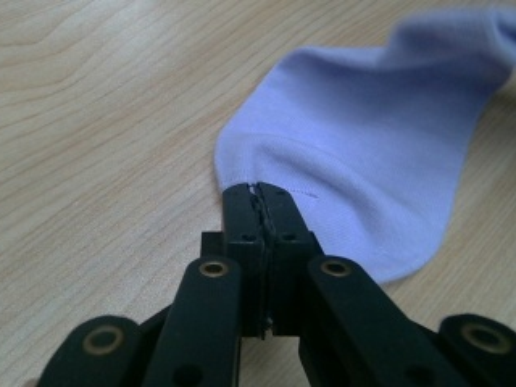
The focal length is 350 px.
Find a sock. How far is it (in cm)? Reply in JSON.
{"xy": [350, 129], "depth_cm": 12.2}
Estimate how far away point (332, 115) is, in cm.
12.6
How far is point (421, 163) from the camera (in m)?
0.115
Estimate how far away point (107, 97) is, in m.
0.133
